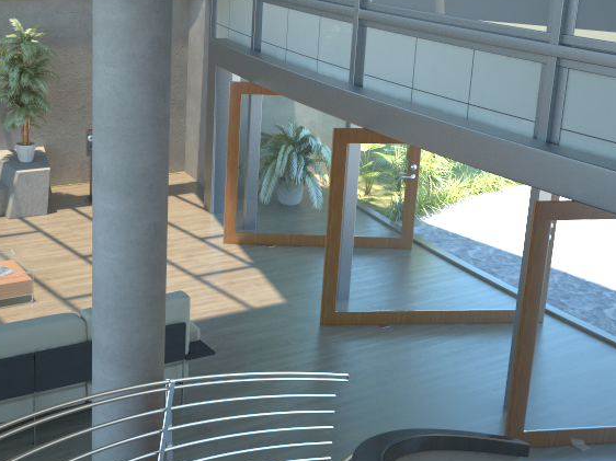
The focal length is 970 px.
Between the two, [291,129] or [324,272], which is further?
[291,129]

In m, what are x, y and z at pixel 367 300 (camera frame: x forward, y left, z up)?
(9.63, -0.58, -0.68)

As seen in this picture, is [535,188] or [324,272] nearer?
[535,188]

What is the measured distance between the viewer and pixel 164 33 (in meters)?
4.52

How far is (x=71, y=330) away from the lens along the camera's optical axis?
7.12 meters

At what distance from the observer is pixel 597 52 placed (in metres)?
7.02

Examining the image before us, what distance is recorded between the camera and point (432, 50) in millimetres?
8523

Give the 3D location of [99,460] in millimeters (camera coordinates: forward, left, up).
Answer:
(5165, 1109, -1221)

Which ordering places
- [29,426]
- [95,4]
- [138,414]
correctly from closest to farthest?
[29,426], [95,4], [138,414]

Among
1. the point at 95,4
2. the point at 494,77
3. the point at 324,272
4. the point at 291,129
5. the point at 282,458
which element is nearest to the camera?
the point at 95,4

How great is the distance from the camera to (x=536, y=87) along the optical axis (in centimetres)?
758

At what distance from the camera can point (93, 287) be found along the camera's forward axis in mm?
4915

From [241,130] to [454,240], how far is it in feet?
9.97

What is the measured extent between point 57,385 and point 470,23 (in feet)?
14.4

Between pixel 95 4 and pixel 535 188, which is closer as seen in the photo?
pixel 95 4

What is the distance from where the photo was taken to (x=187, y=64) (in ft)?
46.5

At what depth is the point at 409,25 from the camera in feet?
28.4

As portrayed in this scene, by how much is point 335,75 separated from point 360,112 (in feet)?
3.27

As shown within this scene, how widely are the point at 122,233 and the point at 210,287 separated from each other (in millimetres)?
5667

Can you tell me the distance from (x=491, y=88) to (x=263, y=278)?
377 centimetres

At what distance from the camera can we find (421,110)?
8.46 meters

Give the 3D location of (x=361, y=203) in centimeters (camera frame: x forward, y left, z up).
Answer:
(929, -50, 26)

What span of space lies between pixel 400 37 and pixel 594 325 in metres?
3.11
